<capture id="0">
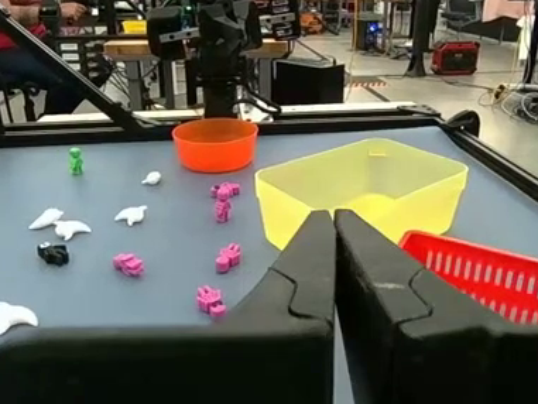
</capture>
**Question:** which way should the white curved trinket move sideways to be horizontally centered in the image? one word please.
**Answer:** right

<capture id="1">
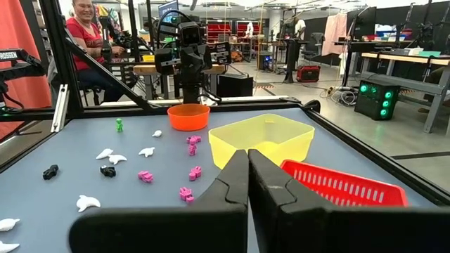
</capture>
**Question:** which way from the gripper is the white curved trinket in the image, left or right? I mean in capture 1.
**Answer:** left

